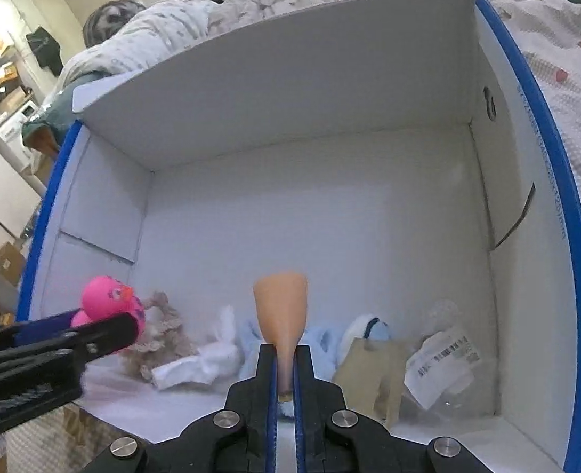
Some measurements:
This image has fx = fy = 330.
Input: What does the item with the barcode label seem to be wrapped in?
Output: It seems to be wrapped in clear plastic.
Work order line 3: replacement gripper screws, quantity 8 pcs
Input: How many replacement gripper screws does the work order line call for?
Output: 8 pcs
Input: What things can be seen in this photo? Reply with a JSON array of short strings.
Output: ["white box with blue edges", "pink duck-like toy", "tan tapered object", "brown fuzzy item", "white soft item", "light blue soft item", "beige item", "clear plastic bag with barcode label", "black gripper parts with screws"]
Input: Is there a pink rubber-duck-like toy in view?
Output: Yes, there is.
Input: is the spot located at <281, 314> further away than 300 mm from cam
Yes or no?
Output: No.
